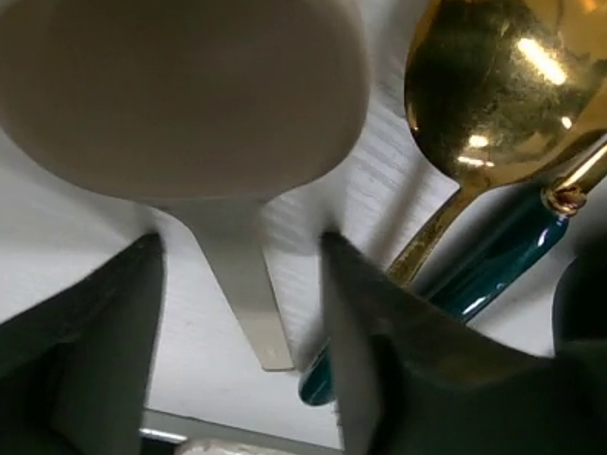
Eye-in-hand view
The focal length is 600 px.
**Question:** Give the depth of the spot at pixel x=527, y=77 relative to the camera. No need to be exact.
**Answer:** 9 cm.

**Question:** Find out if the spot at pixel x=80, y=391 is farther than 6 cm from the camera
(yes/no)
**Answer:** Yes.

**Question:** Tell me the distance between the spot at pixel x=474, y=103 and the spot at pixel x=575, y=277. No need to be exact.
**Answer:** 7 cm.

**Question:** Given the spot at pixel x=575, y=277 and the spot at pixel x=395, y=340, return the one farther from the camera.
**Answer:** The spot at pixel x=575, y=277.

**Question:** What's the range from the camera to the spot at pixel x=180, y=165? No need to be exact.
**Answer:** 10 cm.

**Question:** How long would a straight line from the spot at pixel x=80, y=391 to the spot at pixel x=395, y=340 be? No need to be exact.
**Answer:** 5 cm.

